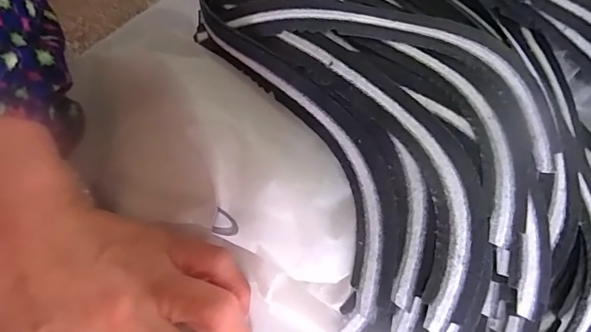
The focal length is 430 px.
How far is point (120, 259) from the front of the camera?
185 mm

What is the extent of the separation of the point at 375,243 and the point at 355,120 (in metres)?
0.051

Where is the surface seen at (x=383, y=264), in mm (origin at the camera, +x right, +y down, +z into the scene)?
(35, 39, 167)

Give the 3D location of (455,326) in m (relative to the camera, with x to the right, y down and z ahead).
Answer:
(0.060, 0.061, 0.158)

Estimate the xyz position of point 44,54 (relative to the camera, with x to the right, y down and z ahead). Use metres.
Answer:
(-0.131, -0.059, 0.235)

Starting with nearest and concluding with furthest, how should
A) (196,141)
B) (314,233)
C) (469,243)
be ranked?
1. (469,243)
2. (314,233)
3. (196,141)

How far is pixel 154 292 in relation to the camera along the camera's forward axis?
0.176m

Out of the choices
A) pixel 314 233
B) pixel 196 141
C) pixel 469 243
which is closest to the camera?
pixel 469 243

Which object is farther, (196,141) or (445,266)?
(196,141)

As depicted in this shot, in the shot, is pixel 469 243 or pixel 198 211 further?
pixel 198 211

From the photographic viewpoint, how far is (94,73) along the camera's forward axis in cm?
25.6

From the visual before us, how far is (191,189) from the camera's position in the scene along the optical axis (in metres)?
0.200

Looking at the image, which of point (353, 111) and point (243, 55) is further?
point (243, 55)

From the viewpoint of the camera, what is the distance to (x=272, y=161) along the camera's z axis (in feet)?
0.598

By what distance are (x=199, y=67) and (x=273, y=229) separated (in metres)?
0.094

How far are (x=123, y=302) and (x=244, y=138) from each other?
8.0 centimetres

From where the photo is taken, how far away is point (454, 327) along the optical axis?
15.8 centimetres

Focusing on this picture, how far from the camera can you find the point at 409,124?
16.7cm

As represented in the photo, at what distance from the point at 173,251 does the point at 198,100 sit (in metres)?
0.070

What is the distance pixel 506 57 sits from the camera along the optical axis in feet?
0.581

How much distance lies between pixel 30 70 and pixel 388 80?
0.599ft

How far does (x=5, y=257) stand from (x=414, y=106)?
0.173 m

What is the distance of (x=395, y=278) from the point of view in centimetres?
16.5
